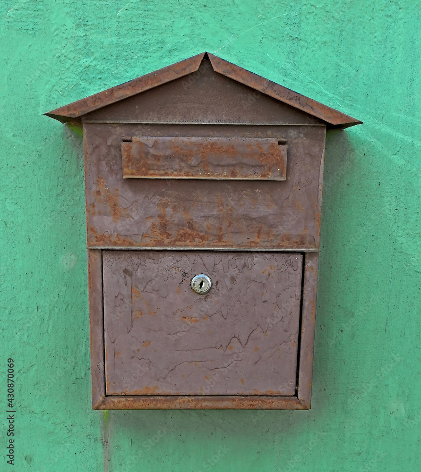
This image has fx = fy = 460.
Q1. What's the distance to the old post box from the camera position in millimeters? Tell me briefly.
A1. Maybe 456 millimetres.

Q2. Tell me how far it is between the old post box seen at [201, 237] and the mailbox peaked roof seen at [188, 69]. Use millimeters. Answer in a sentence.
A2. My estimate is 161 millimetres.

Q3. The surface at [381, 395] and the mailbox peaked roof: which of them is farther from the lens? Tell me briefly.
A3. The surface at [381, 395], by depth.

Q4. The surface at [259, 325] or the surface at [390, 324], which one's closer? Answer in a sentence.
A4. Pretty sure it's the surface at [259, 325].

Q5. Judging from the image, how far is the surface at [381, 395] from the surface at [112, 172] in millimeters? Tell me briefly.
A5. 413 millimetres

